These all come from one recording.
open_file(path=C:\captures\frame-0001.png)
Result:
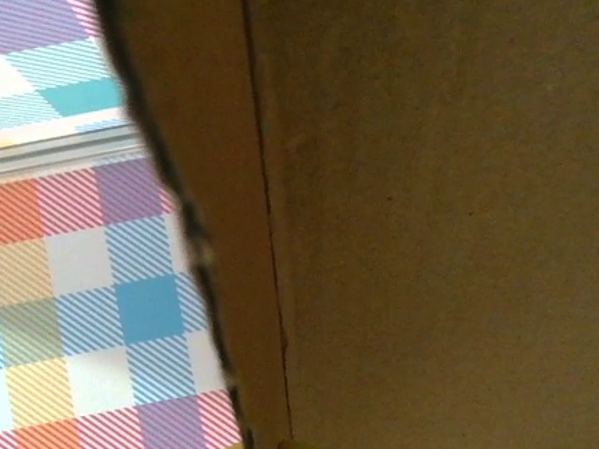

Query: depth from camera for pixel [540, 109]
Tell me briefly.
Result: I'd estimate 0.103 m.
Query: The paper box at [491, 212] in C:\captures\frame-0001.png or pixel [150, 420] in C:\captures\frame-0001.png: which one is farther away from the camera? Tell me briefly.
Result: Pixel [150, 420] in C:\captures\frame-0001.png, it's more distant.
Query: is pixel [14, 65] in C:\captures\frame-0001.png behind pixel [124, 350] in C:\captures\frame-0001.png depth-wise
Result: no
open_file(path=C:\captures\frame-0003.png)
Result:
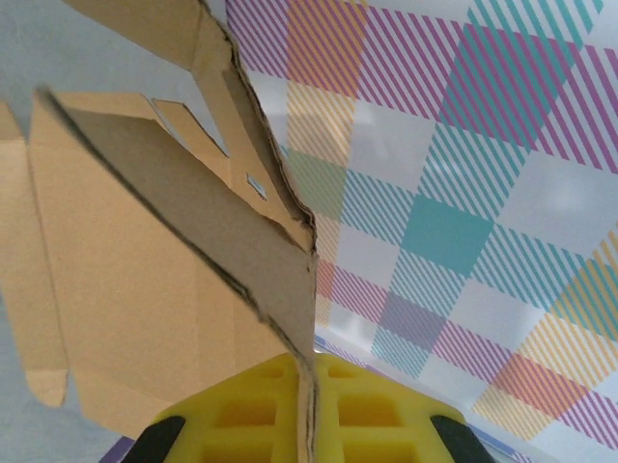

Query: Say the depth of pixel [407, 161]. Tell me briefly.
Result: It's about 0.410 m away.
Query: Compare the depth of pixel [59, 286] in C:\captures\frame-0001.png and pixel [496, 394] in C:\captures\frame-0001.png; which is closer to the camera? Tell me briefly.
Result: It looks like pixel [496, 394] in C:\captures\frame-0001.png is nearer.
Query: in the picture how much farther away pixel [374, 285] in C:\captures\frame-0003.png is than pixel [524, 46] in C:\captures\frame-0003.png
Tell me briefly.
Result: 0.262 m more distance.
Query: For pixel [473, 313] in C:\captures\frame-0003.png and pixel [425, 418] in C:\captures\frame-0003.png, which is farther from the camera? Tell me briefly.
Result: Farther: pixel [473, 313] in C:\captures\frame-0003.png
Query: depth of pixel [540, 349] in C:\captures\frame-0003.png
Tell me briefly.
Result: Approximately 0.456 m.
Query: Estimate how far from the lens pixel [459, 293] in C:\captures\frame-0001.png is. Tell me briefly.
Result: 0.120 m.
